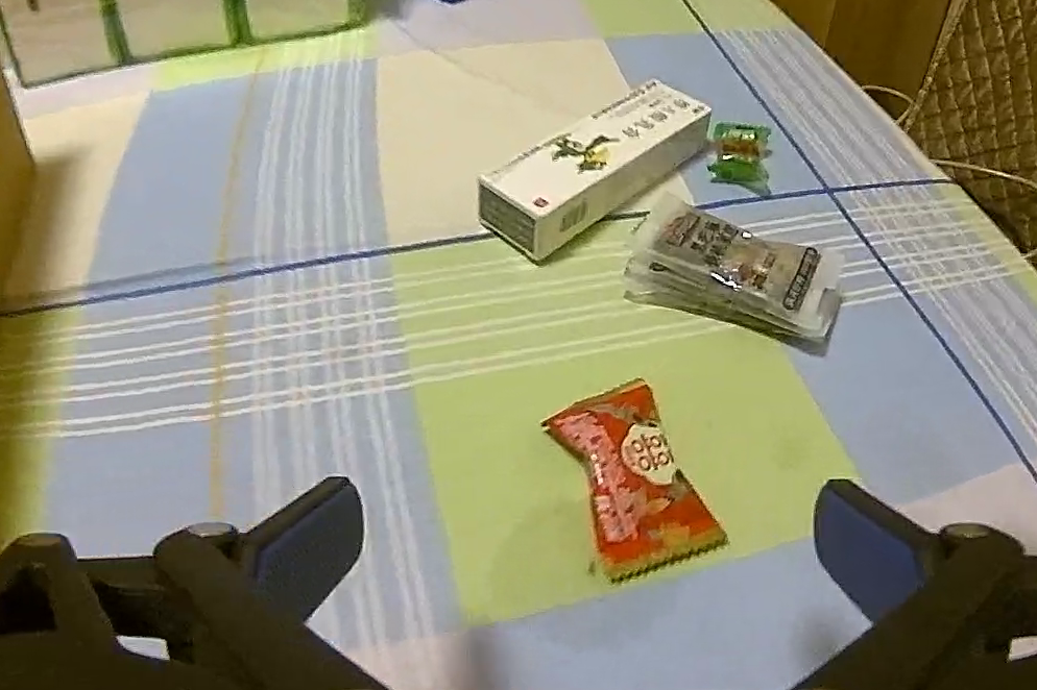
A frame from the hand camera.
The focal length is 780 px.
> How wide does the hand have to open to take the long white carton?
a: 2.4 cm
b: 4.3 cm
b
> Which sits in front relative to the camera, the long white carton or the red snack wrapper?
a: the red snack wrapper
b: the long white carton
a
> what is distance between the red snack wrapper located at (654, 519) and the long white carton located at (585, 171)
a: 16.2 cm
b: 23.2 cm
a
